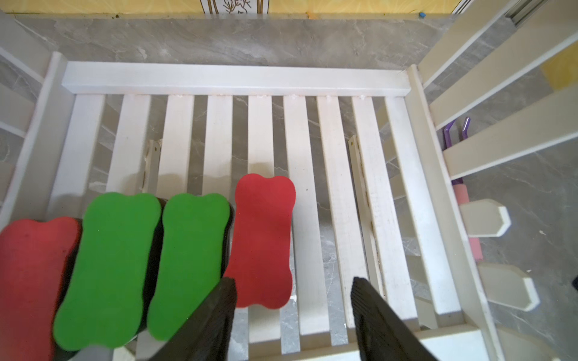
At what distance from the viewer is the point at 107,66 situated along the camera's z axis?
15.0 centimetres

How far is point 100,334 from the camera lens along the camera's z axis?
96 mm

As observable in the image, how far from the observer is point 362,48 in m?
0.383

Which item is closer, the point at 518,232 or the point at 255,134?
the point at 255,134

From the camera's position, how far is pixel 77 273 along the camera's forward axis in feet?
0.334

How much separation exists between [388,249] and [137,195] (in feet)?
0.544

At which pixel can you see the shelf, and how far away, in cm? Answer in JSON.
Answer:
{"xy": [234, 78], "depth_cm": 16.3}

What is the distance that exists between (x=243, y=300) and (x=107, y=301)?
6.6cm

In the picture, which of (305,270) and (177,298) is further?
(305,270)

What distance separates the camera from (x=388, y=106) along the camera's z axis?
183mm

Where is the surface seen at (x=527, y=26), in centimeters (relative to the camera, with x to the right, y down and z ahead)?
(13.3, -7.8, 11.2)

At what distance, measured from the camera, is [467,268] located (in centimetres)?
13.5

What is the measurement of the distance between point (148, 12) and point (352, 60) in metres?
0.376

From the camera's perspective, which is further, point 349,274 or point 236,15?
point 236,15

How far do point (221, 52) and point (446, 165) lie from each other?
1.167 feet

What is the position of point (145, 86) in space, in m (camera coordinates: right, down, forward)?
(-0.109, -0.063, 0.151)

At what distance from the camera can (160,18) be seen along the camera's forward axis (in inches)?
13.94

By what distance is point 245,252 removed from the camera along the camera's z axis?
0.375ft
